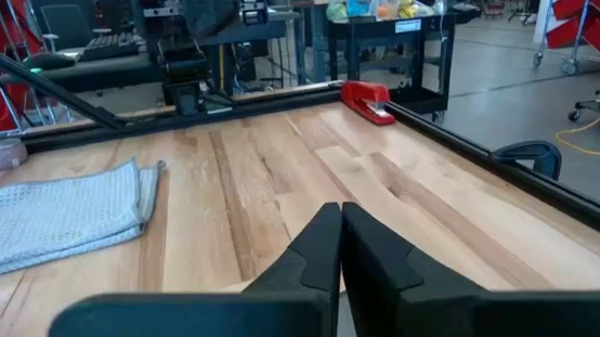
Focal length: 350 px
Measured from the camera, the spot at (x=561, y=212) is 15.3 in away.
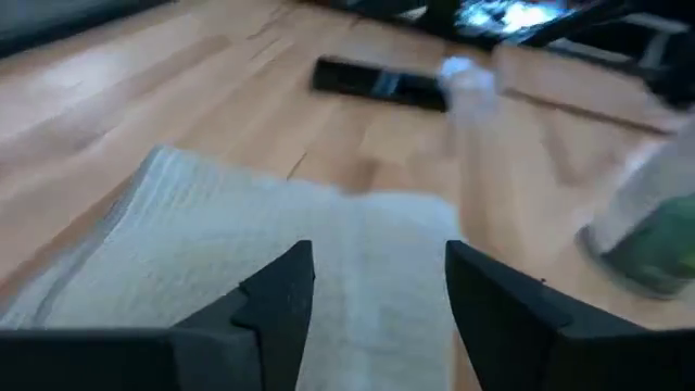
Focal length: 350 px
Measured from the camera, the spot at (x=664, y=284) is 8.4 in away.
